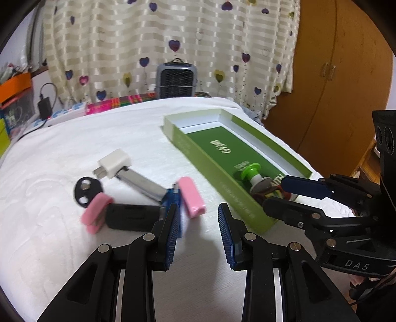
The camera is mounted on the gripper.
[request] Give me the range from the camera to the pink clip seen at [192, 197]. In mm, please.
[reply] 161
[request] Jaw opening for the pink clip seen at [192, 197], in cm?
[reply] 2.0
